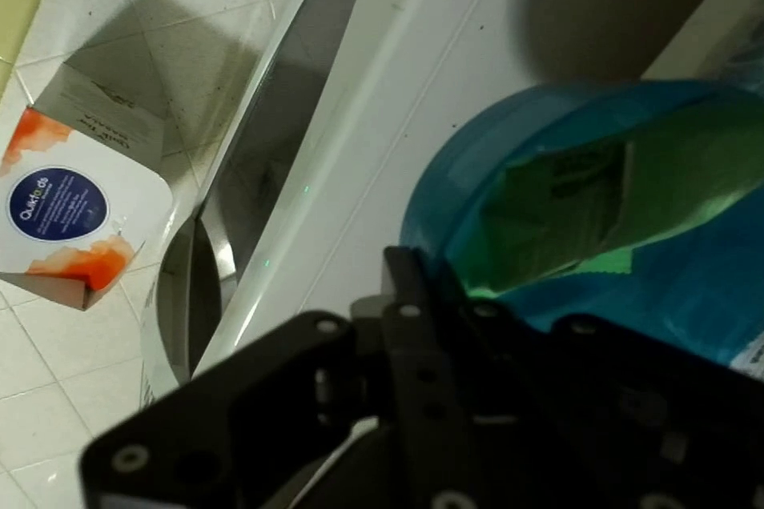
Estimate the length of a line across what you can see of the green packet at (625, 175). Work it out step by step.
Physical size ≈ 2.9 cm
Edges: (612, 134), (648, 243)
Size in pixels = √((648 - 612)² + (243 - 134)²) = 115 px
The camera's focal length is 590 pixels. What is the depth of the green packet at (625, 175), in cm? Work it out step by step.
Depth = focal length · physical size / size in pixels = 590 · 2.9 / 115 = 14.9 cm
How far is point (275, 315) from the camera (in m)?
0.33
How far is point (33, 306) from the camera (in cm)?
59.2
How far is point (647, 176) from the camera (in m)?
0.14
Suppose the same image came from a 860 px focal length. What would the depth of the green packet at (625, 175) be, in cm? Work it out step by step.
Depth = focal length · physical size / size in pixels = 860 · 2.9 / 115 = 21.7 cm
